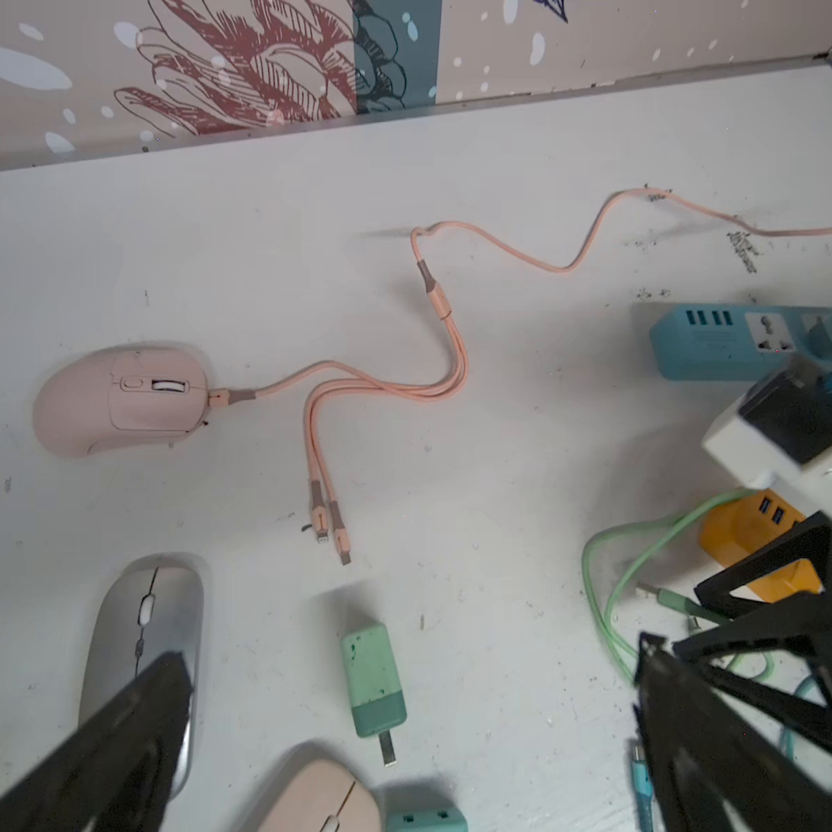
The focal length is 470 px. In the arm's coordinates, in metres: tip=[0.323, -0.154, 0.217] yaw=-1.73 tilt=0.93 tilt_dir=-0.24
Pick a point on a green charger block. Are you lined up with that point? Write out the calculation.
Green charger block: at (368, 654)
Where the gripper would land, going straight down: (373, 661)
Gap right in the image: about -0.004 m
Gap up in the image: about 0.003 m
Image right, in the arm's axes = (cos(yaw), sin(yaw)) = (cos(-1.73), sin(-1.73)) = (-0.159, -0.987)
Image up, in the arm's axes = (-sin(yaw), cos(yaw)) = (0.987, -0.159)
Move = gap right * image right + gap up * image up = -0.004 * (-0.159, -0.987) + 0.003 * (0.987, -0.159) = (0.004, 0.003) m
Target = tip + move = (0.323, -0.154) + (0.004, 0.003) = (0.327, -0.151) m
Distance to move = sqrt(0.004^2 + 0.003^2) = 0.005 m
Lined up (within 0.02 m)? 0.005 < 0.02, so yes
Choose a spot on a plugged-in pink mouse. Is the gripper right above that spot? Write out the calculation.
Plugged-in pink mouse: at (132, 396)
Where the gripper would land, going straight down: (373, 661)
Gap right in the image: about -0.156 m
Gap up in the image: about 0.138 m
Image right, in the arm's axes = (cos(yaw), sin(yaw)) = (cos(-1.73), sin(-1.73)) = (-0.159, -0.987)
Image up, in the arm's axes = (-sin(yaw), cos(yaw)) = (0.987, -0.159)
Move = gap right * image right + gap up * image up = -0.156 * (-0.159, -0.987) + 0.138 * (0.987, -0.159) = (0.161, 0.132) m
Target = tip + move = (0.323, -0.154) + (0.161, 0.132) = (0.484, -0.022) m
Distance to move = sqrt(0.161^2 + 0.132^2) = 0.208 m
Lined up (within 0.02 m)? 0.208 >= 0.02, so no
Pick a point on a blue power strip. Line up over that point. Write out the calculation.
Blue power strip: at (711, 342)
Where the gripper would land, going straight down: (373, 661)
Gap right in the image: about 0.250 m
Gap up in the image: about 0.204 m
Image right, in the arm's axes = (cos(yaw), sin(yaw)) = (cos(-1.73), sin(-1.73)) = (-0.159, -0.987)
Image up, in the arm's axes = (-sin(yaw), cos(yaw)) = (0.987, -0.159)
Move = gap right * image right + gap up * image up = 0.250 * (-0.159, -0.987) + 0.204 * (0.987, -0.159) = (0.162, -0.279) m
Target = tip + move = (0.323, -0.154) + (0.162, -0.279) = (0.485, -0.433) m
Distance to move = sqrt(0.162^2 + (-0.279)^2) = 0.323 m
Already lined up (within 0.02 m)? 0.323 >= 0.02, so no
